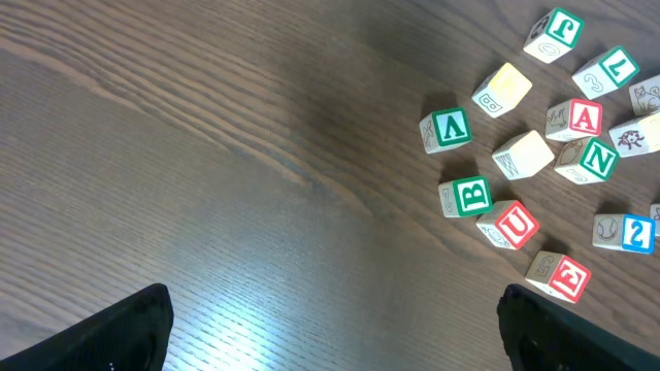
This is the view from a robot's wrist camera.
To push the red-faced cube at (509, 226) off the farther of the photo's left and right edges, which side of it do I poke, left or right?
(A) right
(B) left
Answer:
(A)
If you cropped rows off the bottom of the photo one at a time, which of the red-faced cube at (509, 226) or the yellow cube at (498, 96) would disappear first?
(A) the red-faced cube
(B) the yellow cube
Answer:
(A)
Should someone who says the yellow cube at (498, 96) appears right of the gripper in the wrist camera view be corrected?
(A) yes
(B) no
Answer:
(B)
